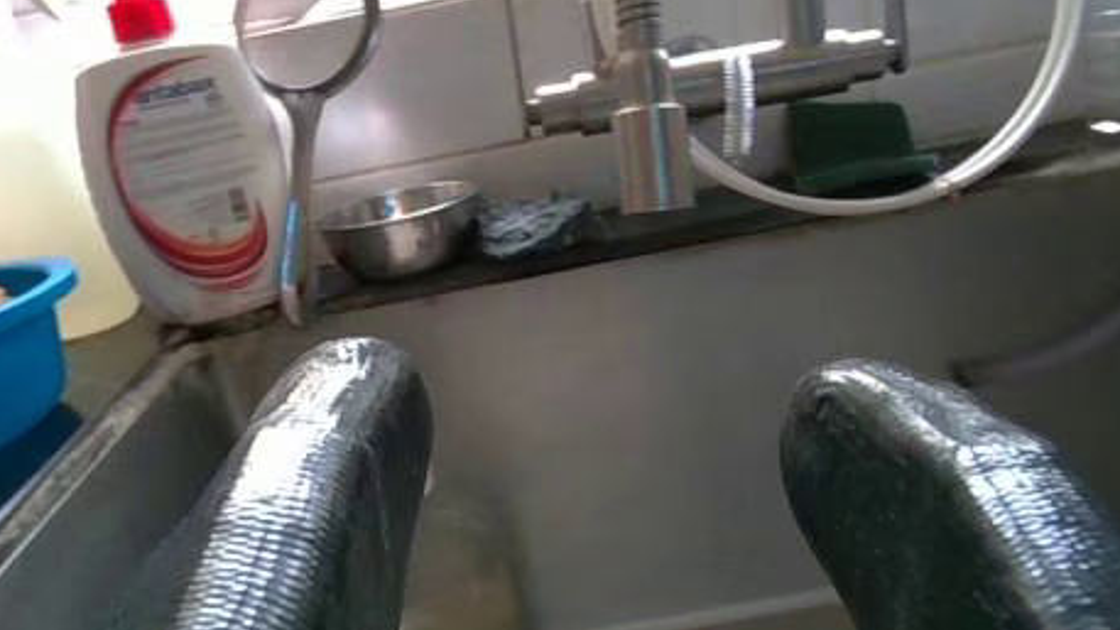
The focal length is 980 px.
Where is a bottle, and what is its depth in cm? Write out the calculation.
Location: (180, 126)
Opposite edges: (79, 122), (285, 122)
Apparent size = 285 - 79 = 206 px
Actual size ≈ 9.6 cm
Distance from the camera = focal length * actual size / apparent size = 980 * 9.6 / 206 = 45.7 cm
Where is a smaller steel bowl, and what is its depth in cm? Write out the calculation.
Location: (403, 234)
Opposite edges: (331, 250), (476, 214)
Apparent size = sqrt((476 - 331)^2 + (250 - 214)^2) = 149 px
Actual size ≈ 7.6 cm
Distance from the camera = focal length * actual size / apparent size = 980 * 7.6 / 149 = 50.0 cm
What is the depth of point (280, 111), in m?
0.501
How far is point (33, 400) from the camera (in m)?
0.378
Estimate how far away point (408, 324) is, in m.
0.501
